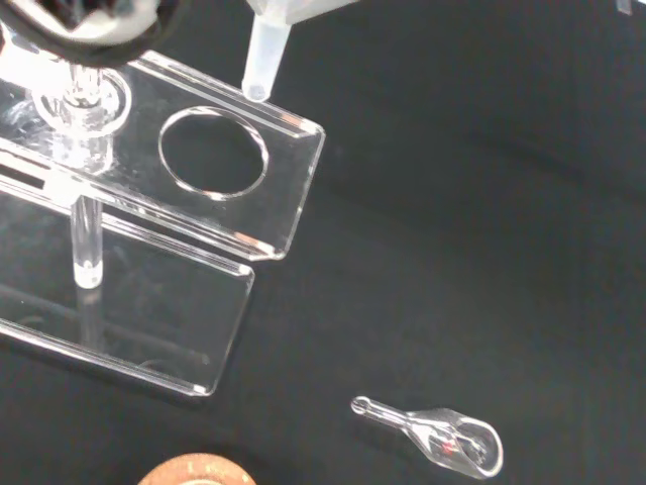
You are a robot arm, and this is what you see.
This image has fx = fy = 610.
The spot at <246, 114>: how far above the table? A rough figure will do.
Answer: 18 cm
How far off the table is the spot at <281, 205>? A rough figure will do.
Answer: 18 cm
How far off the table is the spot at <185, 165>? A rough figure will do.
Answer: 18 cm
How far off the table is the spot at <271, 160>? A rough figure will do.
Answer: 18 cm
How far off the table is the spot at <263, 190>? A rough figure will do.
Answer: 18 cm
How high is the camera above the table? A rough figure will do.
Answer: 40 cm
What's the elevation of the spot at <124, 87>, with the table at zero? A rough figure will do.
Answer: 18 cm
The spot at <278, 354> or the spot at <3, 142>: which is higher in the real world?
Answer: the spot at <3, 142>
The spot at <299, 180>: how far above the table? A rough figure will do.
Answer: 18 cm
